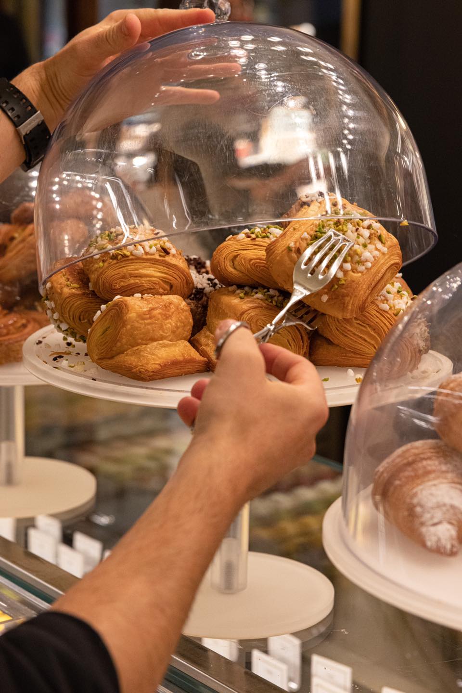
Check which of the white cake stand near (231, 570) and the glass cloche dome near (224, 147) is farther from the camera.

The white cake stand

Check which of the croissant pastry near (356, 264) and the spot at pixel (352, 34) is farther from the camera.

The spot at pixel (352, 34)

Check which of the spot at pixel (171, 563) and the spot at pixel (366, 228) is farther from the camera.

The spot at pixel (366, 228)

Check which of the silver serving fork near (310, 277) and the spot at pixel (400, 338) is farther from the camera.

The silver serving fork near (310, 277)

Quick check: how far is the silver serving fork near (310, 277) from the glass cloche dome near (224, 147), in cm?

About 13.6cm

